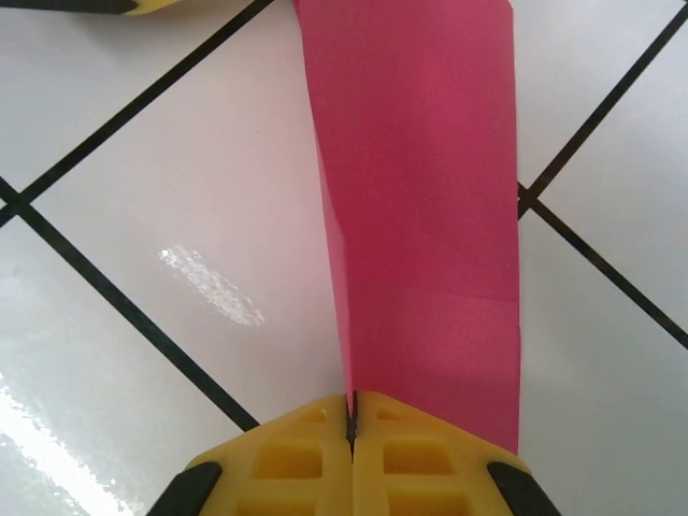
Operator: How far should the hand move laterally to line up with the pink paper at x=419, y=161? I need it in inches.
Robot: It comes to 0.8 in to the right.
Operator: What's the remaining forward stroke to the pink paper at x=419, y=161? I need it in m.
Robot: Close to 0.054 m.
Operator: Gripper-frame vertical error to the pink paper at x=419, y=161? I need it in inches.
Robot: You'd move 1.7 in up.
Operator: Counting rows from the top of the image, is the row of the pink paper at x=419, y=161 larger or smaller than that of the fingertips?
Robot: The row number is smaller for the pink paper at x=419, y=161.
